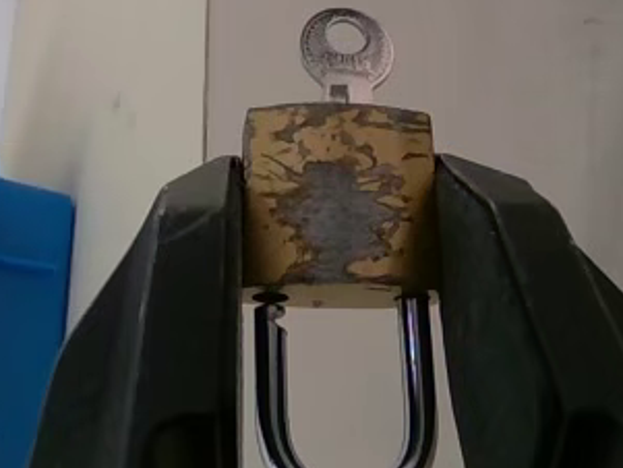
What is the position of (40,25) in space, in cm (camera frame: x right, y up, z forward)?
(-21.5, 16.5, 62.4)

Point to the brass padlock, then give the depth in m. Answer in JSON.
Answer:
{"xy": [336, 218], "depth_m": 0.092}

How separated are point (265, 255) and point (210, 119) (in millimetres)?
245

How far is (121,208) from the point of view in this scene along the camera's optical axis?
1.338 ft

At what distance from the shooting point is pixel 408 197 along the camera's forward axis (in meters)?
0.094

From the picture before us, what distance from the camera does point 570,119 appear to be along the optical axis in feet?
0.569

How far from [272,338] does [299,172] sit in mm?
19

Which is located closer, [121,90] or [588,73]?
[588,73]

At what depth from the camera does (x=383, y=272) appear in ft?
0.299

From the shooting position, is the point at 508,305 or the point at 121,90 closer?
the point at 508,305

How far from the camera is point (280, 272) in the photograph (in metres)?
0.091

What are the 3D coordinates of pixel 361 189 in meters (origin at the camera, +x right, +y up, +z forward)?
(0.005, 0.005, 0.093)

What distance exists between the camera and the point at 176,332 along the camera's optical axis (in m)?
0.066

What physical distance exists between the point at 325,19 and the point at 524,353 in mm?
57

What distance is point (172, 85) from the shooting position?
0.368 m

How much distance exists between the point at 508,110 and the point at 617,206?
38 millimetres

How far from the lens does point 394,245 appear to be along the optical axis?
0.302ft

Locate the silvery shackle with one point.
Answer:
(336, 408)

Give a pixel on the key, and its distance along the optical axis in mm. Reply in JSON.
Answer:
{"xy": [340, 50], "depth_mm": 107}
